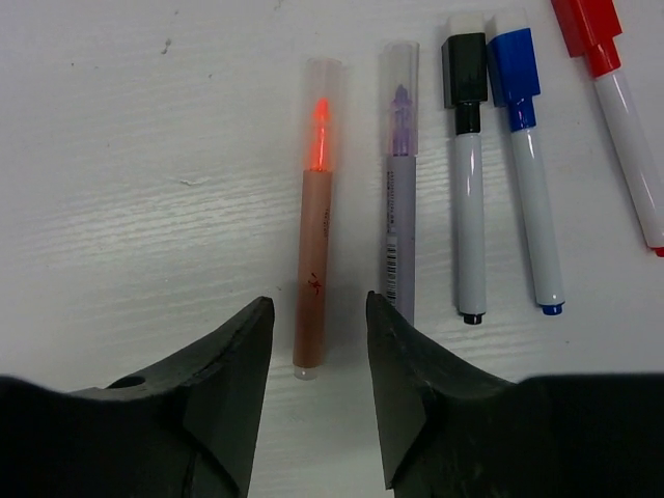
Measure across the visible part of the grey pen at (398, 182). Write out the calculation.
Actual size: about 1.2 cm
Edges: (383, 182), (415, 183)
Size in the image = sqrt((415 - 383)^2 + (183 - 182)^2) = 32 px
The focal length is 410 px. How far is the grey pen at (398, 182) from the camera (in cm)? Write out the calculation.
Depth = focal length * actual size / size in the image = 410 * 1.2 / 32 = 15.4 cm
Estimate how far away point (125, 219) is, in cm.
16.0
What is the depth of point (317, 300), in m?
0.157
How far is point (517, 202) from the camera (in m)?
0.156
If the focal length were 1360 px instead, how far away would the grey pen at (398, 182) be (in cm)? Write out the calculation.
Depth = focal length * actual size / size in the image = 1360 * 1.2 / 32 = 51.0 cm
